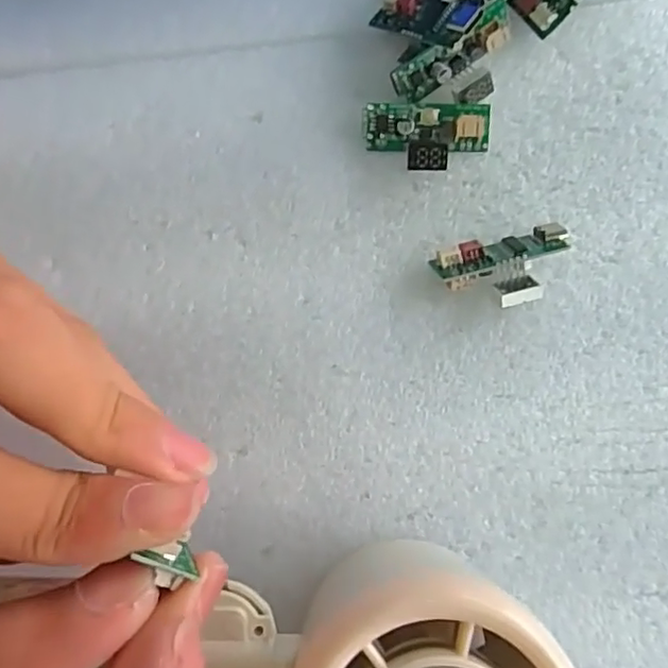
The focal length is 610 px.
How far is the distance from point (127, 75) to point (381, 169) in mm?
88

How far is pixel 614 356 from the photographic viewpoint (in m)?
0.172

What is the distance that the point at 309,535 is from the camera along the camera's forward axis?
0.164 metres

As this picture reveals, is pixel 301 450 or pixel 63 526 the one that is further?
pixel 301 450

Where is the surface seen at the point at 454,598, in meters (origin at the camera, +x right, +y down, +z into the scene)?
(0.022, 0.048, 0.111)

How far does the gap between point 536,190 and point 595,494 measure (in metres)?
0.091

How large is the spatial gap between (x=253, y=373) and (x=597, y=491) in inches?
3.95

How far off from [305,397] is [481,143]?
3.72 inches

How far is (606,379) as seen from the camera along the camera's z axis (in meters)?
0.171

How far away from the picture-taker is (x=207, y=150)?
0.191 metres

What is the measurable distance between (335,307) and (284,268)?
2.0 cm

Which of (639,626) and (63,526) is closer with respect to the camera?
(63,526)

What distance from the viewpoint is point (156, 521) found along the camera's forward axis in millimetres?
109

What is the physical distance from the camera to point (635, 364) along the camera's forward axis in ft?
0.565

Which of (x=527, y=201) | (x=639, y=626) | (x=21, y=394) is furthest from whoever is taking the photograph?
(x=527, y=201)

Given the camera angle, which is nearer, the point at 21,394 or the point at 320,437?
the point at 21,394

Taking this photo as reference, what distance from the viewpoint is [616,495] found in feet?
0.542

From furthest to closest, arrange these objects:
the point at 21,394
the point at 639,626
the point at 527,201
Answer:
the point at 527,201 → the point at 639,626 → the point at 21,394

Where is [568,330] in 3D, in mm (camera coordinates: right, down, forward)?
(68, -1, 174)

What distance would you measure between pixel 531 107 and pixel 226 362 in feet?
0.405

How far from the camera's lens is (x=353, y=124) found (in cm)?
18.9

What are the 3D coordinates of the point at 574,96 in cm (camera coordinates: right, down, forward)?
(7.6, -7.6, 19.0)

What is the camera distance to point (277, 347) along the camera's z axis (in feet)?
0.575
